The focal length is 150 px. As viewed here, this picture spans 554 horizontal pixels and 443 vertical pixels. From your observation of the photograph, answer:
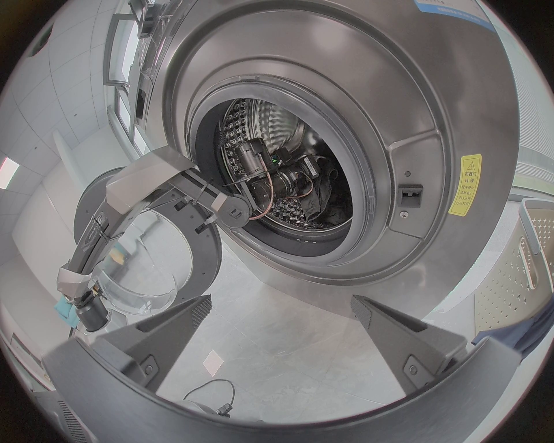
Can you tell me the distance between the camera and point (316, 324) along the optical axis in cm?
44.2

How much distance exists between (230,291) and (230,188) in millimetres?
580

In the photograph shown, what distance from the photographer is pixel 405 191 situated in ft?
0.34

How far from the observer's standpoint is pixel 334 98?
0.292ft

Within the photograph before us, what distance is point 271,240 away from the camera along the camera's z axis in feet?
1.17

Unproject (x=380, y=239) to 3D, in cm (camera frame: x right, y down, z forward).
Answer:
(12.1, 2.2, 15.3)

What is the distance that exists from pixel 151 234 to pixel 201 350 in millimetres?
590

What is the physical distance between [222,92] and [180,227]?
0.32m

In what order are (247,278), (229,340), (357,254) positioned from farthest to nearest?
(247,278), (229,340), (357,254)

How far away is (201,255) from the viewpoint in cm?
37.9

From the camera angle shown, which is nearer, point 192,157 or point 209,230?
point 192,157

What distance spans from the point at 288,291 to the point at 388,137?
0.54m

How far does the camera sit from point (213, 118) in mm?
191

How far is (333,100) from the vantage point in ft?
0.30

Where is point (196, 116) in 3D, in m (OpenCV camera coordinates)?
(-0.111, -0.143, 0.164)

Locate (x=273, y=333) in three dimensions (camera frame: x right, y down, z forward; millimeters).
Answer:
(-13, 416, 473)

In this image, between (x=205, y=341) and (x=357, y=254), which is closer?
(x=357, y=254)

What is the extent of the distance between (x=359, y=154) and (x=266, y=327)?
0.62 meters

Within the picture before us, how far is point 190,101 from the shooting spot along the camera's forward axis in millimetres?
156

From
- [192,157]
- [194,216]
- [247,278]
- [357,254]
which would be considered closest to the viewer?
[357,254]

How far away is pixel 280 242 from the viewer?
0.35 m

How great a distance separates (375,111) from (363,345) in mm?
548
